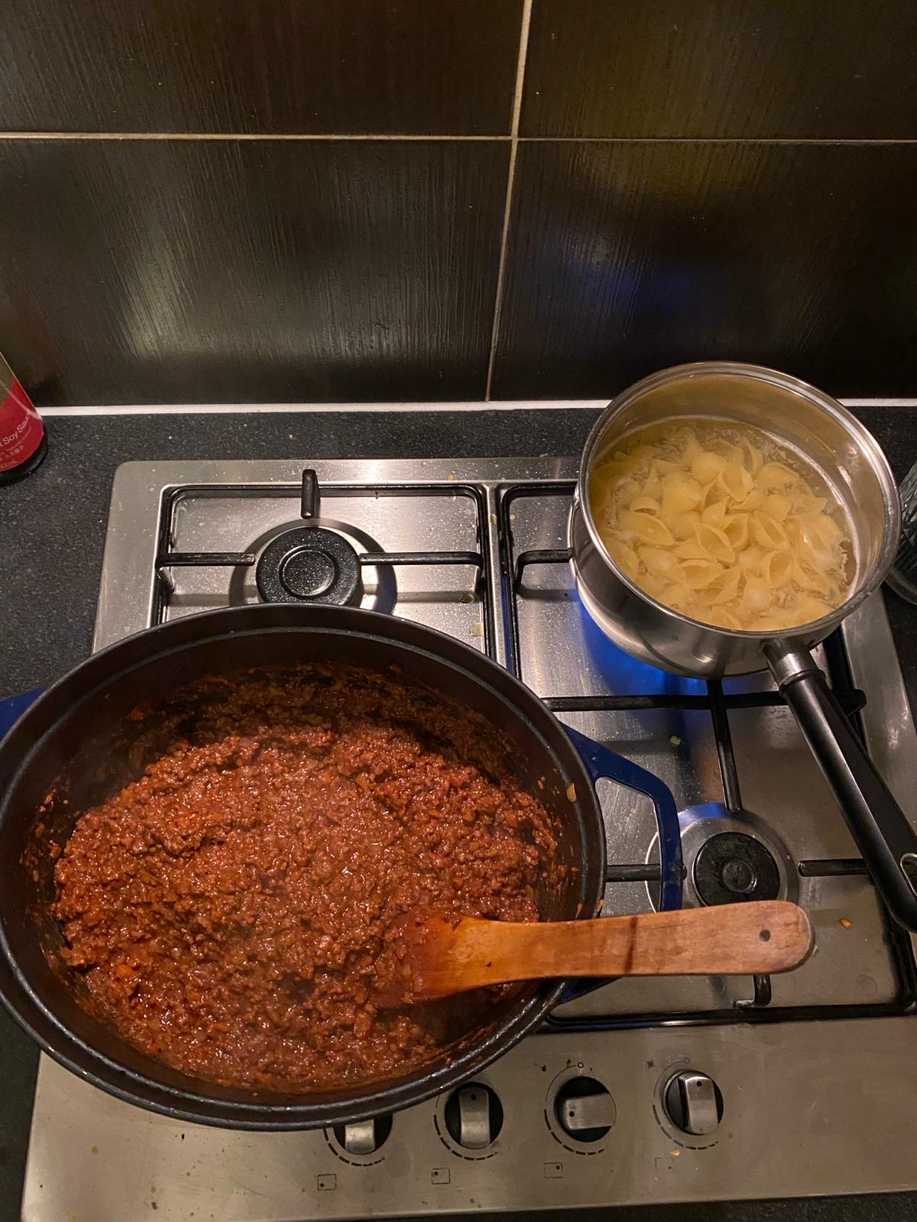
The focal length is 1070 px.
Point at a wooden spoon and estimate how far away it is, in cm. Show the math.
Location: (598, 947)
Opposite edges: (403, 962), (811, 932)
Size in the image = √((811 − 403)² + (962 − 932)²) = 409 px
Physical size ≈ 20.0 cm
Distance from the camera = focal length × physical size ÷ size in the image = 1070 × 20.0 ÷ 409 = 52.3 cm
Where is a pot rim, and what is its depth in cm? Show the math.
Location: (818, 402)
Opposite edges: (596, 421), (894, 556)
Size in the image = √((894 − 596)² + (556 − 421)²) = 327 px
Physical size ≈ 20.2 cm
Distance from the camera = focal length × physical size ÷ size in the image = 1070 × 20.2 ÷ 327 = 66.1 cm
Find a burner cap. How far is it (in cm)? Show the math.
Location: (309, 568)
Opposite edges: (258, 566), (358, 571)
Size in the image = √((358 − 258)² + (571 − 566)²) = 100 px
Physical size ≈ 6.7 cm
Distance from the camera = focal length × physical size ÷ size in the image = 1070 × 6.7 ÷ 100 = 71.7 cm
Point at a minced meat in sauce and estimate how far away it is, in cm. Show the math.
Location: (293, 877)
Opposite edges: (92, 995), (499, 753)
Size in the image = √((499 − 92)² + (995 − 753)²) = 474 px
Physical size ≈ 28.4 cm
Distance from the camera = focal length × physical size ÷ size in the image = 1070 × 28.4 ÷ 474 = 64.1 cm
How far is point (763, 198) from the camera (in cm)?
67.8
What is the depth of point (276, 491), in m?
0.75
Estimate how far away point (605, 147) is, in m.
0.64
